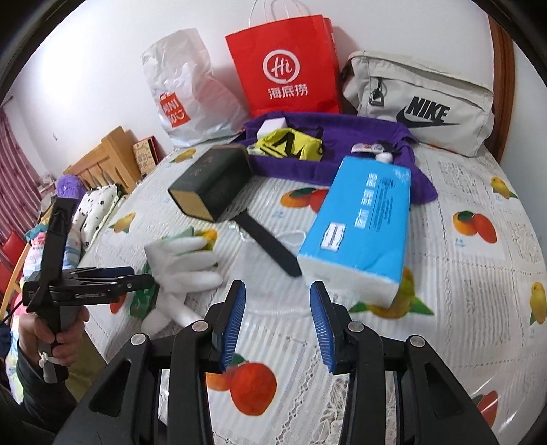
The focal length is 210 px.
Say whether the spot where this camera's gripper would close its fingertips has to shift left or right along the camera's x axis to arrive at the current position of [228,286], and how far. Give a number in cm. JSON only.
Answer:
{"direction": "left", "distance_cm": 5.6}

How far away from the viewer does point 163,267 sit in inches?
9.06

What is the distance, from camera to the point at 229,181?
30.5 centimetres

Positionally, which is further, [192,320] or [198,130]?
[198,130]

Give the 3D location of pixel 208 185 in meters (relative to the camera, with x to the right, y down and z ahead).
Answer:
(-0.095, -0.065, 0.270)

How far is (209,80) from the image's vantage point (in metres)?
0.394

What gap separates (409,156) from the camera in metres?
0.267

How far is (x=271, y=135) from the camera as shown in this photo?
344 millimetres

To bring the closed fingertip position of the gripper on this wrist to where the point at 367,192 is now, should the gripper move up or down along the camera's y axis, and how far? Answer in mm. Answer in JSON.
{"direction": "up", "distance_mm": 76}

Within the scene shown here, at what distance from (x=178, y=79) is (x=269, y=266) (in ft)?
1.553

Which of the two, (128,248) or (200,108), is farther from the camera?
(200,108)

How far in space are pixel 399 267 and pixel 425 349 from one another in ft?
0.311

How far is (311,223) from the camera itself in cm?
26.3

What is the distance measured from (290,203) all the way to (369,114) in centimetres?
28.1

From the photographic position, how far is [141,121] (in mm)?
695

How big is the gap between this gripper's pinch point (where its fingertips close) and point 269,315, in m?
0.080

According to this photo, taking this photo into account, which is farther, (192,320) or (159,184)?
(159,184)

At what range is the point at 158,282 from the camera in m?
0.224

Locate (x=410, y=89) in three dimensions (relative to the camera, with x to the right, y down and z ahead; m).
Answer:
(0.254, -0.276, 0.275)

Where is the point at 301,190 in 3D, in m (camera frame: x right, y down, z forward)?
(0.035, -0.063, 0.307)

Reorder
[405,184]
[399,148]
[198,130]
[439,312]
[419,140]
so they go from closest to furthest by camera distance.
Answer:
[439,312], [405,184], [399,148], [419,140], [198,130]

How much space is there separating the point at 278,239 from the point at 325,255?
100 millimetres

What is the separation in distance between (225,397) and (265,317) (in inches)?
3.59

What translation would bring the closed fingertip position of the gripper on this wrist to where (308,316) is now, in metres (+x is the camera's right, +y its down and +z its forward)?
(0.028, 0.042, 0.058)

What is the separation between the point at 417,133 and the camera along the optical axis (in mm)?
325

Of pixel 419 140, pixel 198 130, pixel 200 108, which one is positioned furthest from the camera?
pixel 198 130

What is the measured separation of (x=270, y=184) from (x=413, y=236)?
0.225 meters
